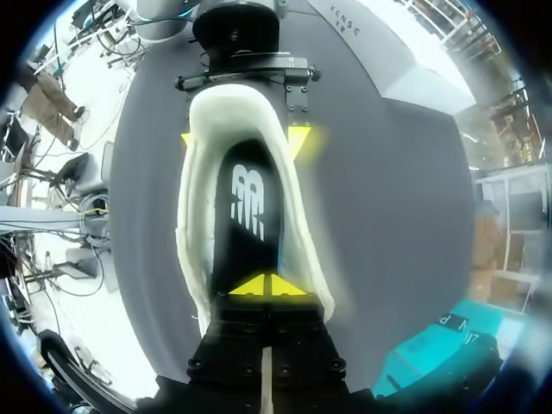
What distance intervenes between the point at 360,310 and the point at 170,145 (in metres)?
0.312

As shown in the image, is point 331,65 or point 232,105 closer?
point 232,105

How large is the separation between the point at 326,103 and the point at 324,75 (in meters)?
0.056

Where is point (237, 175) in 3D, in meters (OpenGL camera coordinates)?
(-0.025, 0.025, -0.138)

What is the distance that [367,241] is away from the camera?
192 mm

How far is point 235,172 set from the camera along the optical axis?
0.138m

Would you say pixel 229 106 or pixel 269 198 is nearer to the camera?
pixel 229 106

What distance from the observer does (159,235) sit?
176 mm

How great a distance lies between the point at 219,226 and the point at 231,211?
15mm

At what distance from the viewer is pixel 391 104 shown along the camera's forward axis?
0.209 meters

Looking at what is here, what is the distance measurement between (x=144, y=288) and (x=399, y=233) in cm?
33.5

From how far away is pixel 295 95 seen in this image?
14.2cm

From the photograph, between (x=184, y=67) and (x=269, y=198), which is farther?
(x=184, y=67)

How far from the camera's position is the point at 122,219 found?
0.570 feet

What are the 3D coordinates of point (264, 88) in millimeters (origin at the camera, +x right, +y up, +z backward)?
(-6, 115, -148)

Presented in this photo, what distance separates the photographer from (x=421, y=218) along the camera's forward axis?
0.657 ft

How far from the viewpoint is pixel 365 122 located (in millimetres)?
202

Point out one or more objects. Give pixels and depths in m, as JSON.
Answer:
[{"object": "black insole", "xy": [251, 198], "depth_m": 0.137}]
